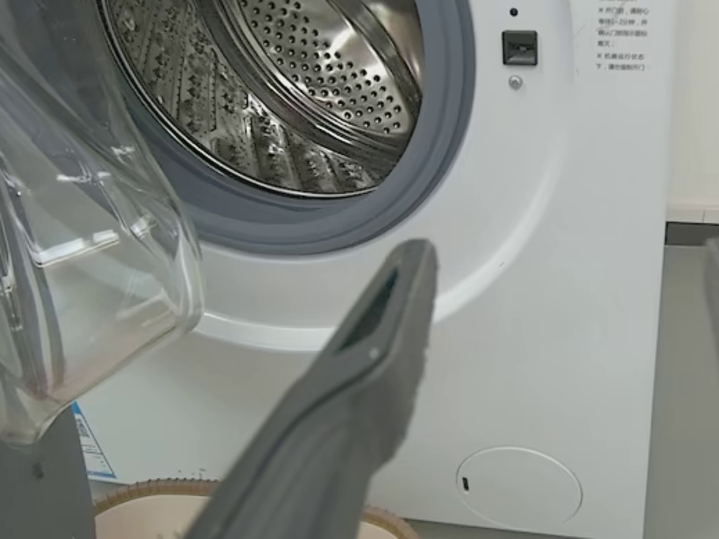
From the camera, how far is the spot at (187,47)?
34.5in
From the camera, how far is the spot at (449,130)?
18.4in
From the camera, how far is the spot at (502,513)?
25.3in
From the camera, how far is the spot at (111,467)?
31.5in
From the camera, how far is the spot at (198,96)?
34.0in
From the camera, how far is the spot at (478,110)?
17.9in
Can you tell how far the spot at (304,146) is from the camera?
35.9in
Estimate, in the real 3D scene, the distance from the spot at (449,130) to the spot at (304,146).
18.3in
